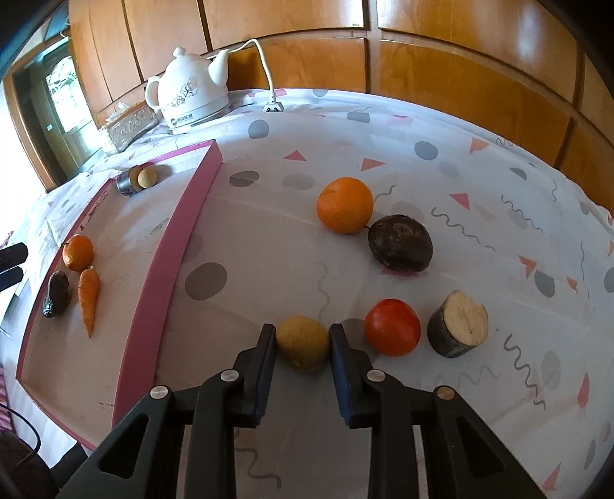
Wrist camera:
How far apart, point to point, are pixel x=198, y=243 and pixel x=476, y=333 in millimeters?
roughly 196 mm
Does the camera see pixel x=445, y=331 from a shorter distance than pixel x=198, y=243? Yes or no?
yes
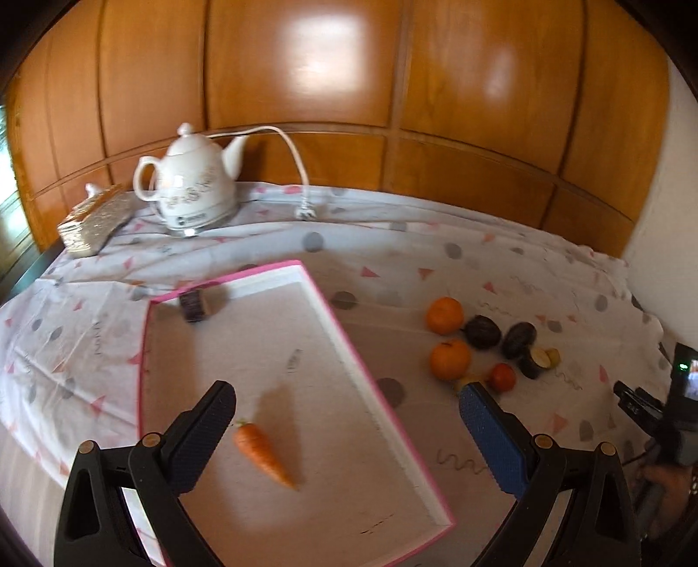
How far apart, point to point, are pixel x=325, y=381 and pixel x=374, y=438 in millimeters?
roughly 66 mm
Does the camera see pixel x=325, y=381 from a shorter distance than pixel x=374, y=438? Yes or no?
no
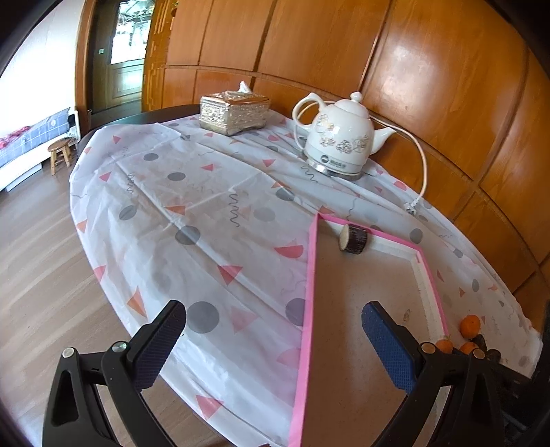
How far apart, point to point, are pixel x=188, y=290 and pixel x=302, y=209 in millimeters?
roughly 205 mm
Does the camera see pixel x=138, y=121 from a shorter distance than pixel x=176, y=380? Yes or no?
no
